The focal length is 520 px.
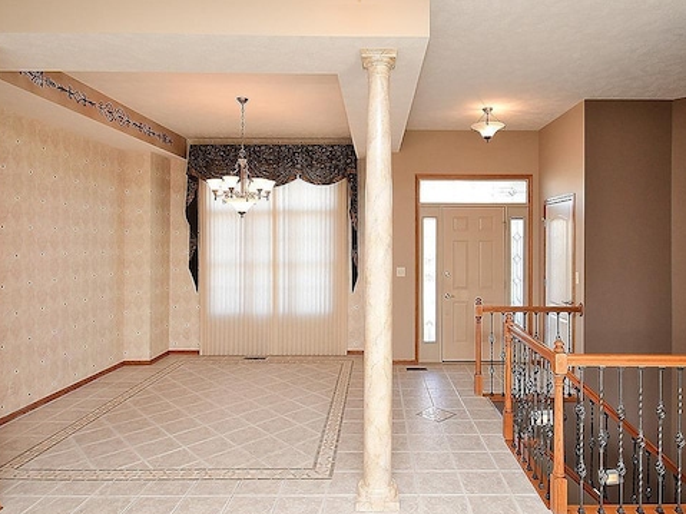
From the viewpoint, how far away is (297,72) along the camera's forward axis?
11.4ft

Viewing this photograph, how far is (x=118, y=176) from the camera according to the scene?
22.4ft

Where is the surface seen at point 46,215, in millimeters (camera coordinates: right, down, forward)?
(-2954, -425, 5347)

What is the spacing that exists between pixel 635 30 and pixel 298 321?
543 cm

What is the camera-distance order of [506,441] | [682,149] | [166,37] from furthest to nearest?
[682,149] > [506,441] > [166,37]

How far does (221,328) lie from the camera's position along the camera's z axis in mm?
7539

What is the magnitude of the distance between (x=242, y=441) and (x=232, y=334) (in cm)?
333

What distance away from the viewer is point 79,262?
19.5 feet

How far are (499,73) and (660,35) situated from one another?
1.27 m

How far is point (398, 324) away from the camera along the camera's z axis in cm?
684

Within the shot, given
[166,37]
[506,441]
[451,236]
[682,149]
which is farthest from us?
[451,236]

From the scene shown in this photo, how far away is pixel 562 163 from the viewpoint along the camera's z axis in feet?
19.2

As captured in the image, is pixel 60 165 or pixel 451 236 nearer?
pixel 60 165

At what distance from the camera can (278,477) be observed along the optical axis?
3.63 m

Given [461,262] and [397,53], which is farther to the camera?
[461,262]

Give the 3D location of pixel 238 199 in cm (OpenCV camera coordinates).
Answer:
(-113, -63, 571)

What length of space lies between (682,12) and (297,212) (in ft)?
17.0

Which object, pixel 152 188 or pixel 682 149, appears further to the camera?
pixel 152 188

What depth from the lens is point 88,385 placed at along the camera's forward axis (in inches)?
238

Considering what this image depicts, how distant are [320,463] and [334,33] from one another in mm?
2917

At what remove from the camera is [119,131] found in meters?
5.54

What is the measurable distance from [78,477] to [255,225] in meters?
4.25

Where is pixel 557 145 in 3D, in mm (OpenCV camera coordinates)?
(2566, -1336, 5987)
